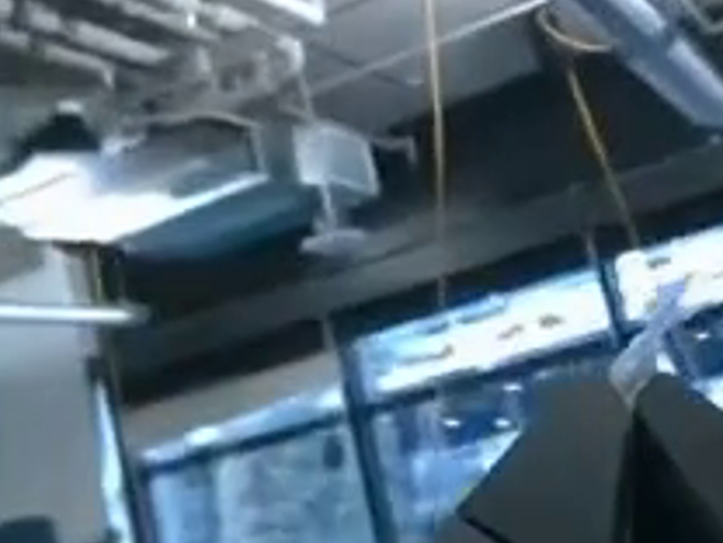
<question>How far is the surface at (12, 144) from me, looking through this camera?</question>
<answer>391 cm</answer>
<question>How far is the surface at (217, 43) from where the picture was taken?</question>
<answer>398 cm</answer>
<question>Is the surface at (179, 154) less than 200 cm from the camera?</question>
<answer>no</answer>
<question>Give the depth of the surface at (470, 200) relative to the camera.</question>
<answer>462 cm</answer>
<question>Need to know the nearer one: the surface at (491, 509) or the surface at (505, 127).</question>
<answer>the surface at (491, 509)</answer>
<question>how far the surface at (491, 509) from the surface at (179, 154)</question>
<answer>456 cm</answer>
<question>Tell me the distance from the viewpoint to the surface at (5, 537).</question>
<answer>434 cm</answer>
